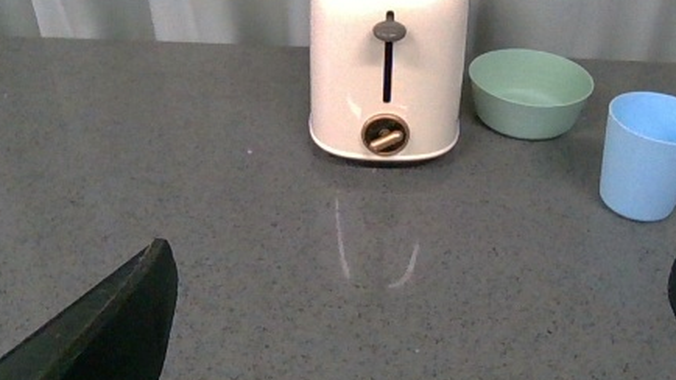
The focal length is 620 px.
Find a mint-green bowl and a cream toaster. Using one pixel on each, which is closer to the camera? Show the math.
Mint-green bowl: pixel (530, 91), depth ≈ 66.5 cm
Cream toaster: pixel (387, 45), depth ≈ 47.3 cm
Depths: 47.3 < 66.5
Answer: cream toaster
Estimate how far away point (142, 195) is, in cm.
51.2
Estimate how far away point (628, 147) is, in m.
0.466
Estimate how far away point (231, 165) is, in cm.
54.9
